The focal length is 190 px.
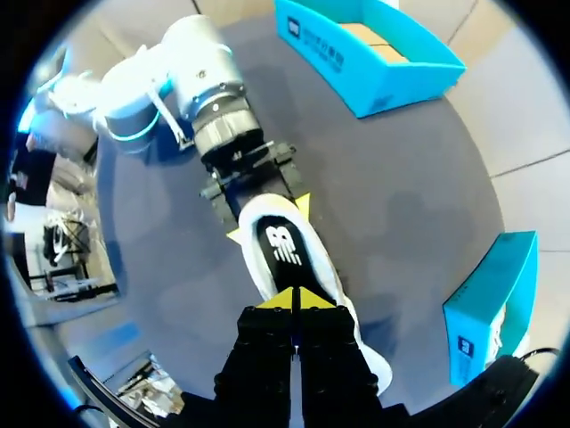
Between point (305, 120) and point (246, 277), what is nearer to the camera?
point (246, 277)

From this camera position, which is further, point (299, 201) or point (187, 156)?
point (187, 156)

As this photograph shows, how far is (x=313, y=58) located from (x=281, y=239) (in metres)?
0.37

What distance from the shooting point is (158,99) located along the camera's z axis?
14.9cm

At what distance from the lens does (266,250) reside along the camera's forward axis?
24.0 cm

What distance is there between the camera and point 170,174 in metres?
0.29

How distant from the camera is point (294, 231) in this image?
23.1cm

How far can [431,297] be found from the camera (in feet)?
0.90

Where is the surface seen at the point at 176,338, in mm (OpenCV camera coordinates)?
(-243, 240, 263)

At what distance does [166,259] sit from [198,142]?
0.801ft

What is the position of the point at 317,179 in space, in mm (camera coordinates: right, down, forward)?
(32, -62, 289)

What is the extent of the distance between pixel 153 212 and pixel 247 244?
0.25m

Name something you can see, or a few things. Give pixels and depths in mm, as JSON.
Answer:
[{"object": "black insole", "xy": [280, 245], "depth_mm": 237}]

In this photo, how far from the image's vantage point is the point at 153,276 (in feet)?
0.90

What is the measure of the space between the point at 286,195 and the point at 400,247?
0.21 metres

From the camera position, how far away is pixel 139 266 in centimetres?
27.5

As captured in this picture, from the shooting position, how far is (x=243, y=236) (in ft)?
0.61

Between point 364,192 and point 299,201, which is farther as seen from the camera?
point 364,192
